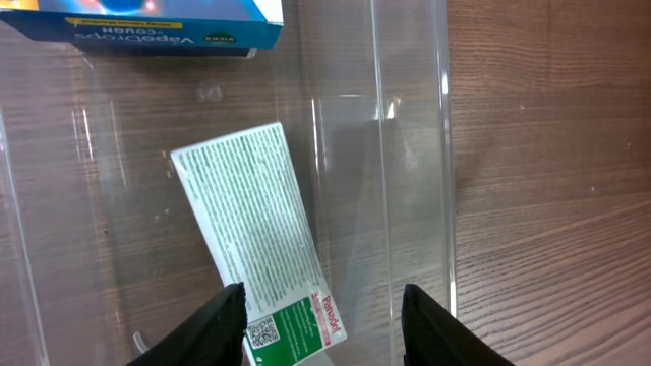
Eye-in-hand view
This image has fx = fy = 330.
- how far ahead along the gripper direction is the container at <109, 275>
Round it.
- 5cm along the approach axis.
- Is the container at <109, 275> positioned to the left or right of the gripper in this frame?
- Left.
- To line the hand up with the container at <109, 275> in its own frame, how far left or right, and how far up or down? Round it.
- It's 11cm left and 4cm down.
